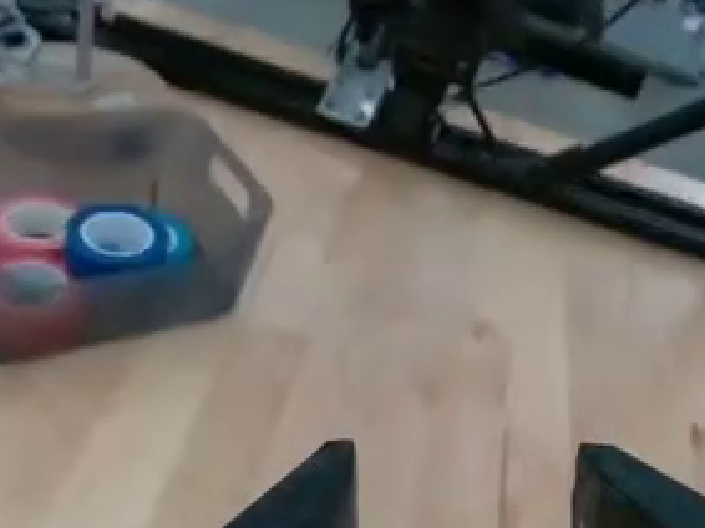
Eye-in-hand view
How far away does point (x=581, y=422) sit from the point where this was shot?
55.0 cm, roughly.

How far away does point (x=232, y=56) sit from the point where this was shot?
83.7 cm, roughly.

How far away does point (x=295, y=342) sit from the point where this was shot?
54.3 cm, roughly.

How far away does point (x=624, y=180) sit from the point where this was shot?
83.3 cm, roughly.

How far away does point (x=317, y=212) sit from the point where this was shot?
67.7 cm, roughly.

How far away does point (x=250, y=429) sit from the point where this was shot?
47.2 cm, roughly.

